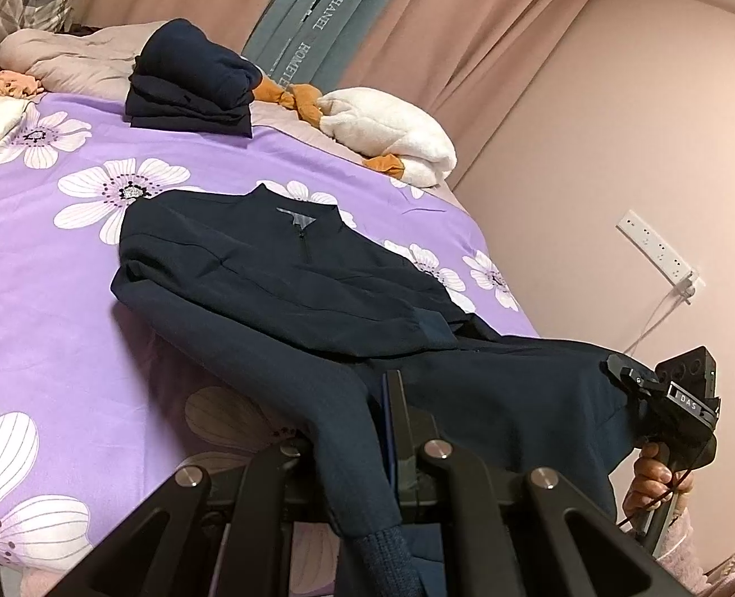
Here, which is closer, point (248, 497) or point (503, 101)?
point (248, 497)

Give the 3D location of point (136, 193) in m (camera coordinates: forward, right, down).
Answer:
(0.399, -0.328, -0.147)

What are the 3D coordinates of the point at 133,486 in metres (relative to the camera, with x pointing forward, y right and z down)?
(0.178, -0.165, 0.132)

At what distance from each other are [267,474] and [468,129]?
184.7 cm

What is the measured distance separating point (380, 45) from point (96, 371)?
58.52 inches

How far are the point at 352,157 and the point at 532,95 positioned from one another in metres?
1.269

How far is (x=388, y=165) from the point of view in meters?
0.925

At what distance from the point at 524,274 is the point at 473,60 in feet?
3.463

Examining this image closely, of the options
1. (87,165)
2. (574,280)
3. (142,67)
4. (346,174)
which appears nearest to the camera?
(87,165)

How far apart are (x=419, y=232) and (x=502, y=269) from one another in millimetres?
737

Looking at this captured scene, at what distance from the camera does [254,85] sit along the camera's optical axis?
67.3cm

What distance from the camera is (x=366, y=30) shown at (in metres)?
1.110

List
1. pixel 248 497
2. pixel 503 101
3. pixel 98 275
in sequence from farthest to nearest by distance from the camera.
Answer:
pixel 503 101
pixel 98 275
pixel 248 497

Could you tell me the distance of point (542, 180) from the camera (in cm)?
133.5

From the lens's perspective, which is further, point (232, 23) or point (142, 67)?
point (232, 23)

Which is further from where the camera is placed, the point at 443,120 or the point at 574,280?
the point at 443,120

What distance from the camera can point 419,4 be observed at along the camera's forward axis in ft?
3.614

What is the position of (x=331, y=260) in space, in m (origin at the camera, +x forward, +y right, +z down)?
(0.521, -0.055, -0.057)

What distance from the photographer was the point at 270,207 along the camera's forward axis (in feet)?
1.768

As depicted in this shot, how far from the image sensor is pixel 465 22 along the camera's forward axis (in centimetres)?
119.6

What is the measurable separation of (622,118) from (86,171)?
5.433 feet

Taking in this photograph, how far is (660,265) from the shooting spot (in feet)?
2.694

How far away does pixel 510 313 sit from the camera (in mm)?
803
